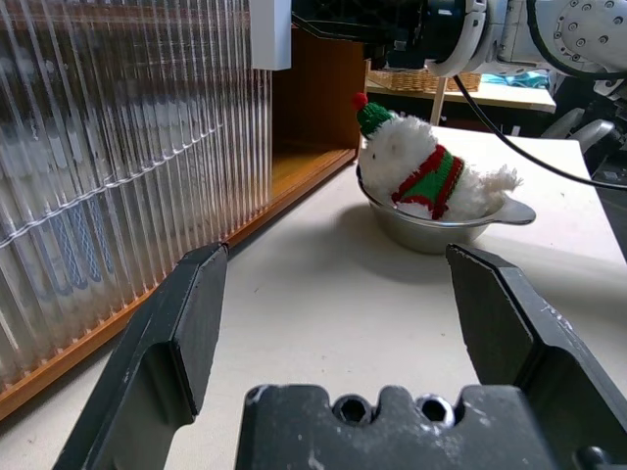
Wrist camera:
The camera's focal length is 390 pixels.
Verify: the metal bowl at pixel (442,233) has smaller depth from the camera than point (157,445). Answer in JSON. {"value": false}
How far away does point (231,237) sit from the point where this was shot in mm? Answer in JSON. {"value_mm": 291}
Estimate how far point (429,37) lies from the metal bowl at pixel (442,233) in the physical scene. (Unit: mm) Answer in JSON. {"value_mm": 137}
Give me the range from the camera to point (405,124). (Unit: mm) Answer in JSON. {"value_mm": 304}
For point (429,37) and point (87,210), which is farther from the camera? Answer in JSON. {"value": "point (429,37)"}
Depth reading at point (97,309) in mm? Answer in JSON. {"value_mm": 200}
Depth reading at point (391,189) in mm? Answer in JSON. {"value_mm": 322}
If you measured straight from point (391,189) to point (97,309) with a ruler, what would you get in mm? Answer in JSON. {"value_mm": 229}
